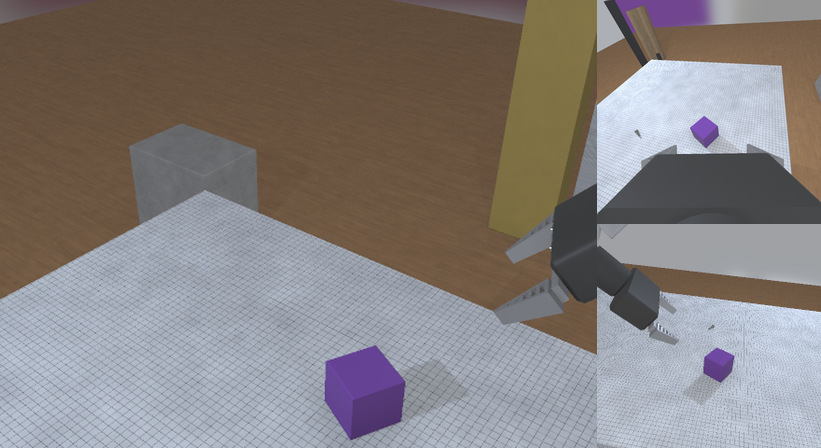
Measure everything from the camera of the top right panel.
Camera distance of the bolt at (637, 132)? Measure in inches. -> About 15.1 inches
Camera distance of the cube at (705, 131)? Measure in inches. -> About 11.9 inches
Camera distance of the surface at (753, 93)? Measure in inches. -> About 17.6 inches
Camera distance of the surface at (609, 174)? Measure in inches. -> About 12.4 inches
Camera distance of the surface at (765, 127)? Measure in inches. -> About 13.8 inches
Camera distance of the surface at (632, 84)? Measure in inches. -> About 23.1 inches
